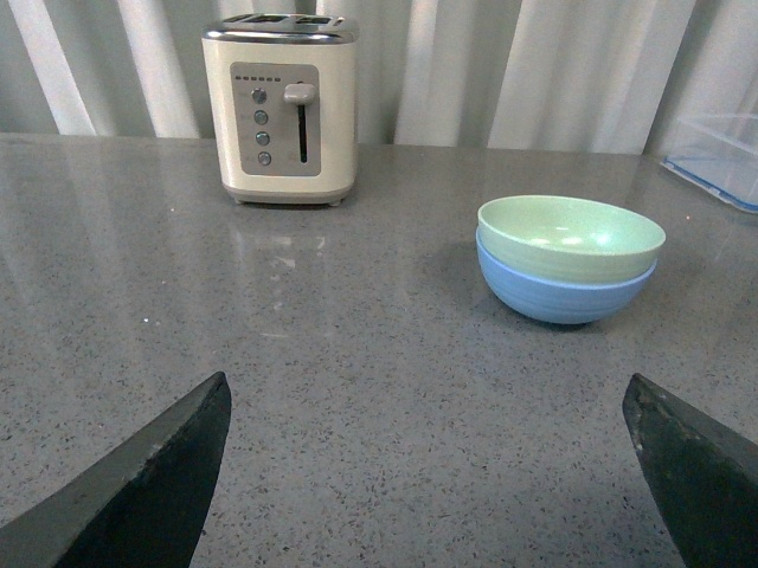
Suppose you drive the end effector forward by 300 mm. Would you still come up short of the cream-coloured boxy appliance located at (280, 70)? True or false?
true
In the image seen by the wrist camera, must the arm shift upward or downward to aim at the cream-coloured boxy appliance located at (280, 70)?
up
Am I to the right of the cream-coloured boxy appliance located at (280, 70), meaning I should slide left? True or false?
true
